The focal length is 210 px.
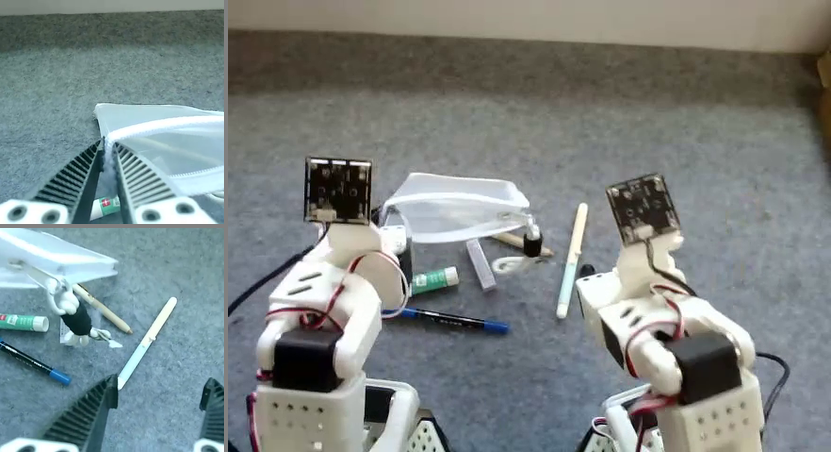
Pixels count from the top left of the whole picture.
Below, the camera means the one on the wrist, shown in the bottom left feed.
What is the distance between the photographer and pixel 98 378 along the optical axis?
263 millimetres

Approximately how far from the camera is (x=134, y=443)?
23.9 cm

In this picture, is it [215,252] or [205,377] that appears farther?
[215,252]

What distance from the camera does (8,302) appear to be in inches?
12.06

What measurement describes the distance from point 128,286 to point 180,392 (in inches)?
6.22

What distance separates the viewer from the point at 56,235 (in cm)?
33.1

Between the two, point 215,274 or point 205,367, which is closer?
point 205,367

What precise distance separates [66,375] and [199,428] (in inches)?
6.71

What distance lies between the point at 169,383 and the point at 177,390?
0.042ft

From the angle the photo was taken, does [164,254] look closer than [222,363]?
No

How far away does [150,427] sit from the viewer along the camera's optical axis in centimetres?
24.1

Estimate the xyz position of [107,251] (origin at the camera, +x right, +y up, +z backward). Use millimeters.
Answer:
(-6, 131, -313)

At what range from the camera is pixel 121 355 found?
10.51 inches

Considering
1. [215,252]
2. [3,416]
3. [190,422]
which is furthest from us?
[215,252]

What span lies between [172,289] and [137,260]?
0.222ft

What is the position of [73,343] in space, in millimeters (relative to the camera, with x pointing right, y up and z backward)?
(-48, -4, -266)

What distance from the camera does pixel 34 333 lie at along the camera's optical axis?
289mm

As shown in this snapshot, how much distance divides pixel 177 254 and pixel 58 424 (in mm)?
289

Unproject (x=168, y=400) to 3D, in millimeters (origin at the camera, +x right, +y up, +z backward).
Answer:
(67, -72, -247)

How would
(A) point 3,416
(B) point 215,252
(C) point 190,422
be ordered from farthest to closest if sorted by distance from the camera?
1. (B) point 215,252
2. (A) point 3,416
3. (C) point 190,422

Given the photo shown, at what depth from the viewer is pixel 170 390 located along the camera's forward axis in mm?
249

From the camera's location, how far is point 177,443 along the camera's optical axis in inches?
9.19
